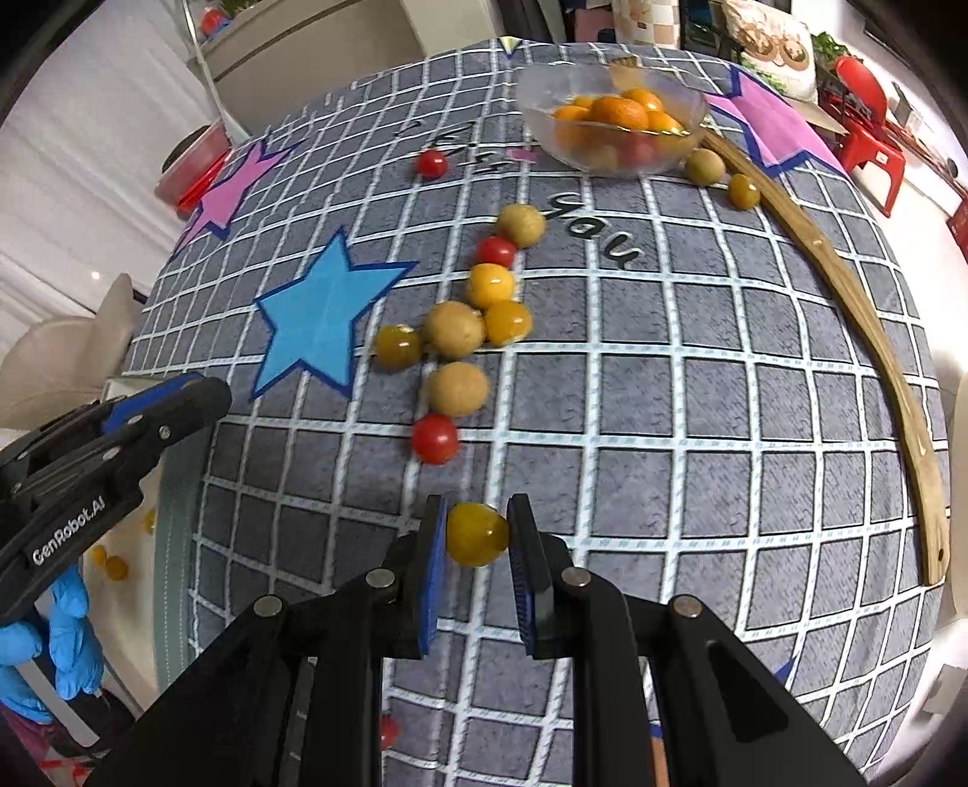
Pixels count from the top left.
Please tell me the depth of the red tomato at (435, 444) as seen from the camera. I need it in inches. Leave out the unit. 5.9
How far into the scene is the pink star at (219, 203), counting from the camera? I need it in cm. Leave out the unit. 33.2
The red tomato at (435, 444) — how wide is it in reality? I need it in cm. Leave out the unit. 2.0
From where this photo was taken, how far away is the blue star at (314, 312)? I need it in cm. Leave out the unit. 21.3
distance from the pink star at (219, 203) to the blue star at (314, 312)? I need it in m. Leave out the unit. 0.323
